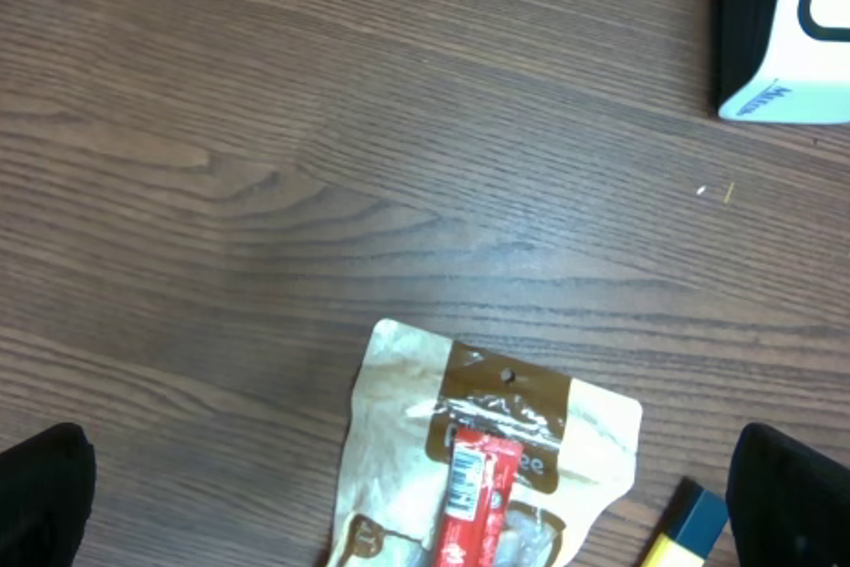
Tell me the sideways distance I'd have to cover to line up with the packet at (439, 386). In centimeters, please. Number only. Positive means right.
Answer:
1.9
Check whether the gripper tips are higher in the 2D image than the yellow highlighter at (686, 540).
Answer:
yes
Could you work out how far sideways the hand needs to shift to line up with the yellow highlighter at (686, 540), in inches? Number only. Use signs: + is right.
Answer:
5.9
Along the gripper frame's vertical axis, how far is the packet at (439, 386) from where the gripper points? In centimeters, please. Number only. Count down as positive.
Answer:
13.1
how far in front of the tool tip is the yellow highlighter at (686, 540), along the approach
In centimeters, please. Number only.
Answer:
14.3
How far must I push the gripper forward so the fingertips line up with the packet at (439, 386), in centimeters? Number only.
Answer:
18.1
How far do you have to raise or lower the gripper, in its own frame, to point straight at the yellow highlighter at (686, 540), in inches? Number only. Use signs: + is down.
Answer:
8.0
